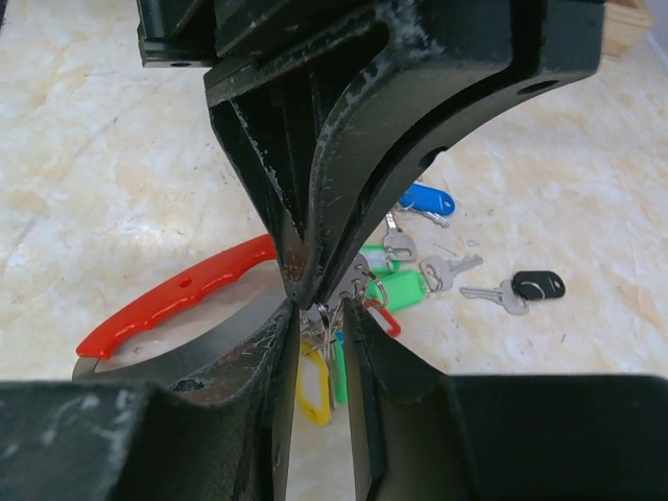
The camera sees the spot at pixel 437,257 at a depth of 286 millimetres.
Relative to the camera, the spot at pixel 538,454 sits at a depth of 31 millimetres.
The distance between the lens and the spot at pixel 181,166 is 261 millimetres.
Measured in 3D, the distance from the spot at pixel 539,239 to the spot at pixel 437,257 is 99 millimetres.
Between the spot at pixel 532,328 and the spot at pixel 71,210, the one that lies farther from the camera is the spot at pixel 532,328.
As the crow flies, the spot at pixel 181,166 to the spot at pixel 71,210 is 68 millimetres.
